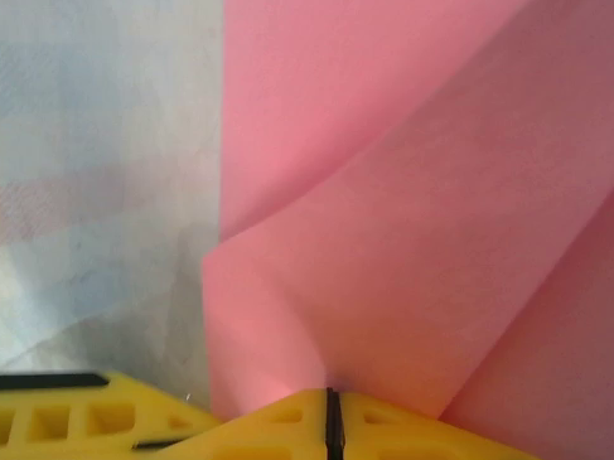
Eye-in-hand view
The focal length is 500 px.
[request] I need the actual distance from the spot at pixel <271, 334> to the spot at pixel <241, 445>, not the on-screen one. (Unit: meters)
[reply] It comes to 0.031 m.
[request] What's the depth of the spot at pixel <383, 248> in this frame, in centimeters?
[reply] It's roughly 7.5 cm from the lens.
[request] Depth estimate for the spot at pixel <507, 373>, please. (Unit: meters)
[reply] 0.068 m.
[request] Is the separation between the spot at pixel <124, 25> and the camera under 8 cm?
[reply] no
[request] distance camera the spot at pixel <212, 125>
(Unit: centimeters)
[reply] Estimated at 9.5 cm.
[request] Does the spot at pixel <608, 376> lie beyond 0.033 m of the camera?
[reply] yes
